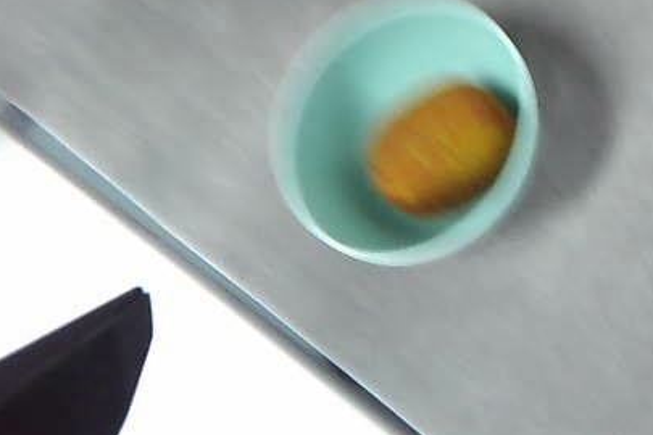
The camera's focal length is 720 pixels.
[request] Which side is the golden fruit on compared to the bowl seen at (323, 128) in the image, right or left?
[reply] Right.
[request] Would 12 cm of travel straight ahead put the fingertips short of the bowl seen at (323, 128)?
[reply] Yes.
